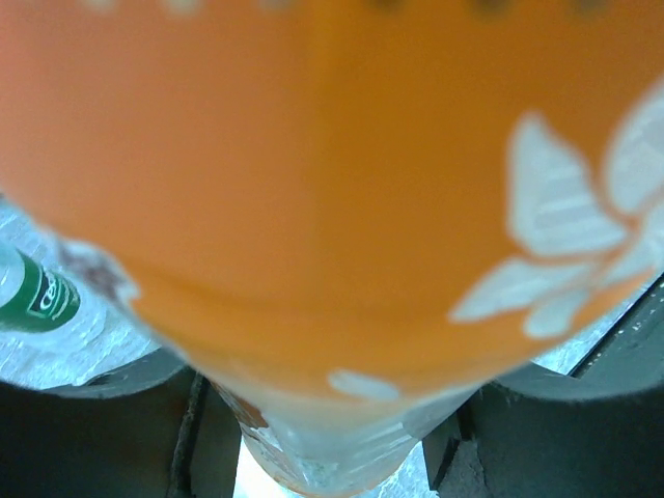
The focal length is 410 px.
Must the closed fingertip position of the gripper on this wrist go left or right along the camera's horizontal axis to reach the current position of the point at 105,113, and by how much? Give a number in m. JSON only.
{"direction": "left", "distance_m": 0.025}

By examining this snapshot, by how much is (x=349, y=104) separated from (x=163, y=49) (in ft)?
0.070

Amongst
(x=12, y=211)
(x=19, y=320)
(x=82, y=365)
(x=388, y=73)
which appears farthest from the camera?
(x=12, y=211)

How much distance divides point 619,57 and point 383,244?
32 millimetres

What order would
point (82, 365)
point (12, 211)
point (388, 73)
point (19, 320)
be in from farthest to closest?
1. point (12, 211)
2. point (82, 365)
3. point (19, 320)
4. point (388, 73)

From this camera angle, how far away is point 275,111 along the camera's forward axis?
0.147 feet

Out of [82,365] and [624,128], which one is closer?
[624,128]

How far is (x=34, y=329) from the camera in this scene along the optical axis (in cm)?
25.2

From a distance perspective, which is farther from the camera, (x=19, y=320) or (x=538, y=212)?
(x=19, y=320)

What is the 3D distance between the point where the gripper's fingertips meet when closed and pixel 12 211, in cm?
37.1

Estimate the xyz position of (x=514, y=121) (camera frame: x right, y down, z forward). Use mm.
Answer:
(20, -15, 46)

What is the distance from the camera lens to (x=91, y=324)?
12.99 inches

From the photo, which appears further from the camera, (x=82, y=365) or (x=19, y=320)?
(x=82, y=365)

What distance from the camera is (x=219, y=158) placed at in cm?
4.7

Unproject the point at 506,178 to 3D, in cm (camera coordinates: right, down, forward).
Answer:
(2.0, -0.8, 4.8)

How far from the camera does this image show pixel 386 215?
0.048 m

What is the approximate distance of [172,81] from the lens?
0.147 ft

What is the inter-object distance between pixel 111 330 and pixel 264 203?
0.342 m

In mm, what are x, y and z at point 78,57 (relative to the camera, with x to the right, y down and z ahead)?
(-29, -22, 45)

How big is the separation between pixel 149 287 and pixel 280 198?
0.022 metres

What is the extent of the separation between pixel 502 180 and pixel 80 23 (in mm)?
51

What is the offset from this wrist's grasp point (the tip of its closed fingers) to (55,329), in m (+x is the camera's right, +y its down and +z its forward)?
(-0.183, 0.033, 0.114)

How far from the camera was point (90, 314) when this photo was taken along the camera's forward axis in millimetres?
332

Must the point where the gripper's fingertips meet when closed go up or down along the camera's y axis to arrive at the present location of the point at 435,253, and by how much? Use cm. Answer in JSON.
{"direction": "up", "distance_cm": 1.8}

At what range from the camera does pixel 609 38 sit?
0.042m

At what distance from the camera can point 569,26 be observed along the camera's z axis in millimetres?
43
